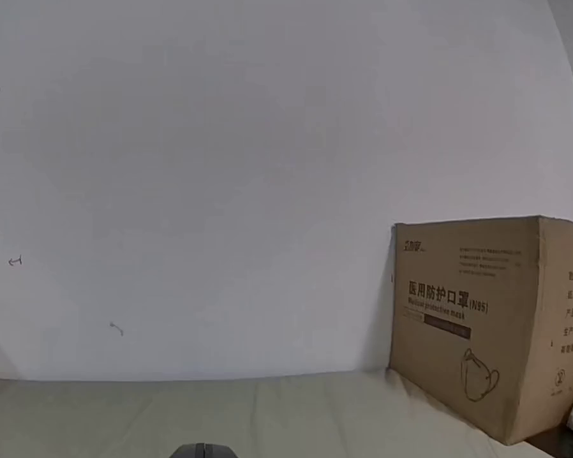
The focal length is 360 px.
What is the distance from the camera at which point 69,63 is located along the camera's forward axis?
98.5cm

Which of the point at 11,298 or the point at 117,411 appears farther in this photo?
the point at 11,298

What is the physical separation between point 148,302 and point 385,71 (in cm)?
115.1

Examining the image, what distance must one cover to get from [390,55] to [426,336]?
99.0 centimetres

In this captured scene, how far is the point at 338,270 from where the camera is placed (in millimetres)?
1175

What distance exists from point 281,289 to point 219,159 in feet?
1.46

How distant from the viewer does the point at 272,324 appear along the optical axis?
1.11 metres

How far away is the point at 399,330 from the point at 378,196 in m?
0.45

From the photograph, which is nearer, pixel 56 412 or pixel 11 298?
pixel 56 412

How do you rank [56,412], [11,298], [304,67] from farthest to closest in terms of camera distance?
[304,67] → [11,298] → [56,412]

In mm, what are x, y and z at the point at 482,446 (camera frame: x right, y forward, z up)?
(461, 635, -441)

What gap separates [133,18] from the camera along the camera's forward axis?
41.16 inches

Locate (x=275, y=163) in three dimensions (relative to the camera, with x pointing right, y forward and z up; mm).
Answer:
(-31, 1135, 206)

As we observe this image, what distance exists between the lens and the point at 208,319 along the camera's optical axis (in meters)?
1.06

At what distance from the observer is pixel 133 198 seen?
1019 millimetres

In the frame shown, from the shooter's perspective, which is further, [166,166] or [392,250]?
[392,250]

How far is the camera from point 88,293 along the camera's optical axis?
0.97 metres

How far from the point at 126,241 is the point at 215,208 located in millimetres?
290

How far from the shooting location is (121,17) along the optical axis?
1.04m

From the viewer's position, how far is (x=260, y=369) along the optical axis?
109.3 centimetres

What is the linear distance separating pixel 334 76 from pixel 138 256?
0.89 meters

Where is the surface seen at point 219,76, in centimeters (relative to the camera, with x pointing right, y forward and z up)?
(-19.5, 110.5, 50.0)

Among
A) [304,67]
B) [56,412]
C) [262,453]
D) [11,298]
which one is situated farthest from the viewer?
[304,67]
